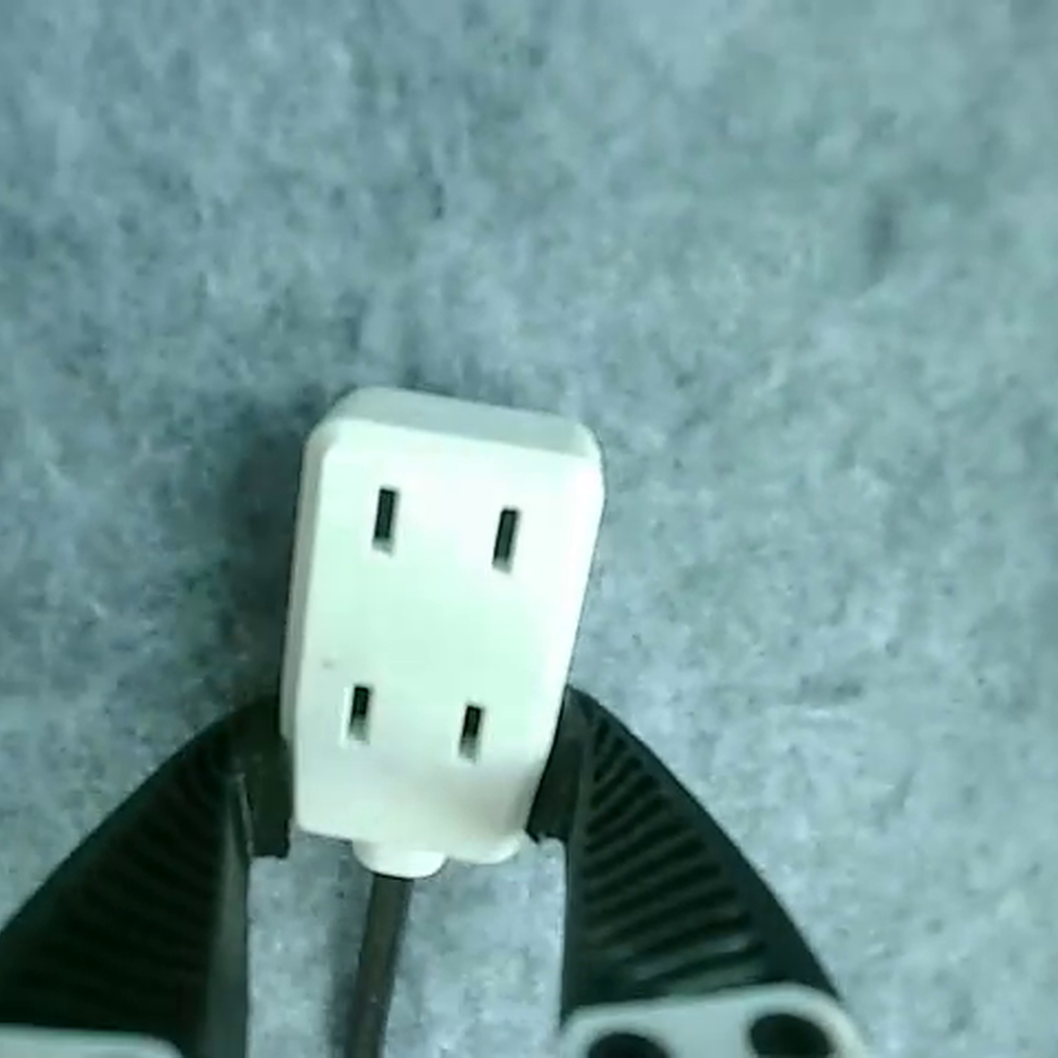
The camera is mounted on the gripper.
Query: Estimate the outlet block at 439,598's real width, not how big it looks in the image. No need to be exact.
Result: 3 centimeters
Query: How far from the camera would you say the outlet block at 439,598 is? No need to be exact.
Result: 10 centimeters
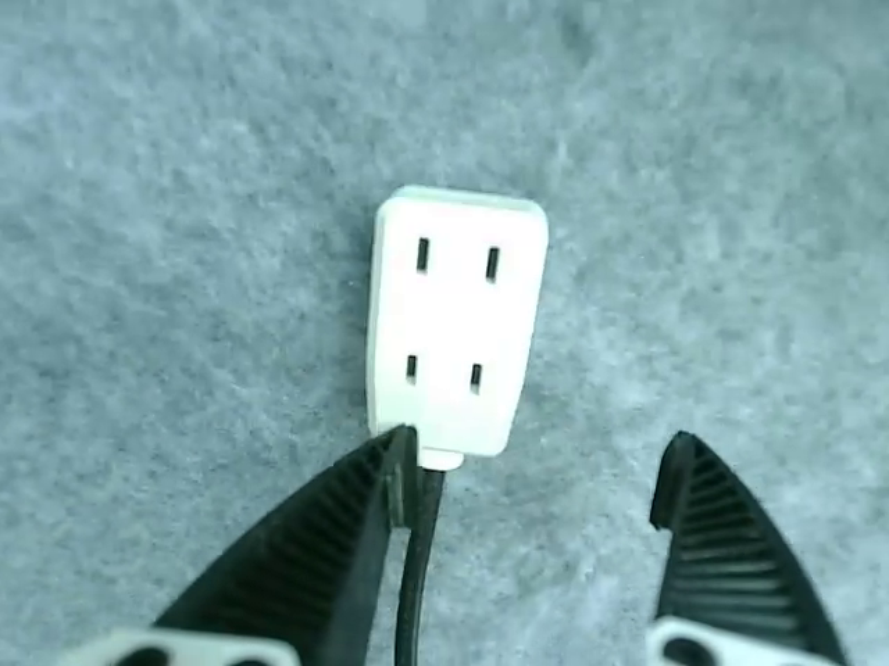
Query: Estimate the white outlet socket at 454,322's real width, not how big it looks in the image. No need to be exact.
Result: 3 centimeters
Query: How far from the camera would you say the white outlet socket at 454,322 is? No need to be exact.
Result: 11 centimeters
